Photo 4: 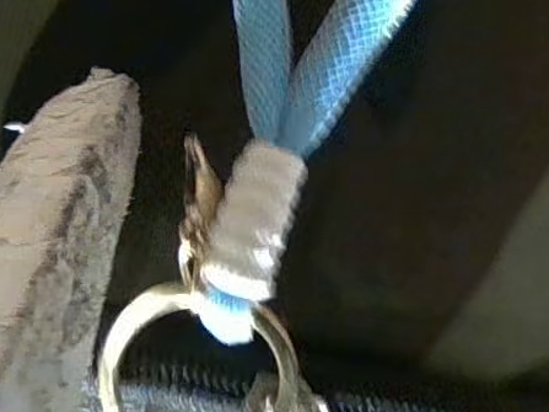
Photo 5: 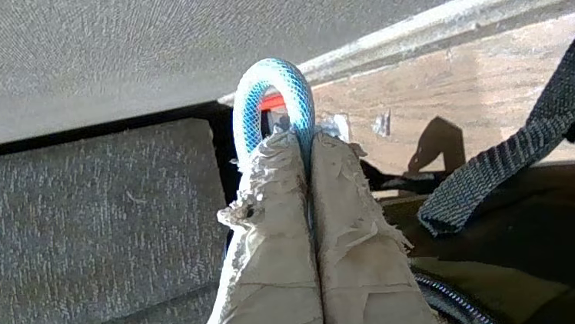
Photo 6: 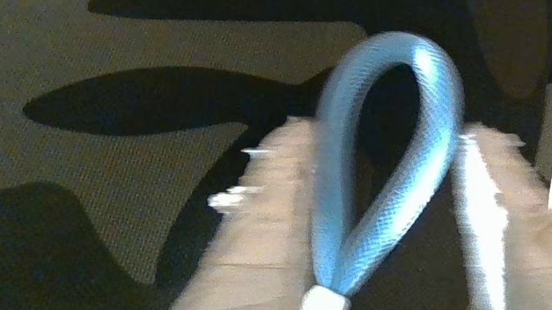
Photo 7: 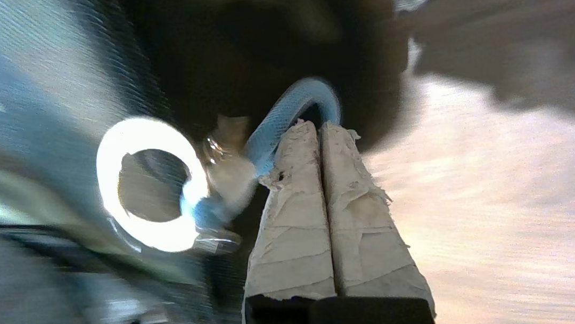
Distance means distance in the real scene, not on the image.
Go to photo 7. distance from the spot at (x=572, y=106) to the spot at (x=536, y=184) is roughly 61 mm
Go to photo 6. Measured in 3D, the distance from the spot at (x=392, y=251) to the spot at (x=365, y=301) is 17 mm.
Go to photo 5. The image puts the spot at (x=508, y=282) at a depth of 192 mm.
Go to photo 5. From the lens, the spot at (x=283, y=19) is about 213 mm away.
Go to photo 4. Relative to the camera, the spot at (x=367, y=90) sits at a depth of 140 mm.
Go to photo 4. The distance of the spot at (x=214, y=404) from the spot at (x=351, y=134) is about 50 mm.
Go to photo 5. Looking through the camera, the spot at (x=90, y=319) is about 665 mm away.
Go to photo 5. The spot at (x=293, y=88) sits 135 mm from the camera.
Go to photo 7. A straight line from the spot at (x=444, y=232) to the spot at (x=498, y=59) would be 156 mm long.
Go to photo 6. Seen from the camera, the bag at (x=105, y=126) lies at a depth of 131 mm.
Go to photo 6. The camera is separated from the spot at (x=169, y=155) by 131 mm.
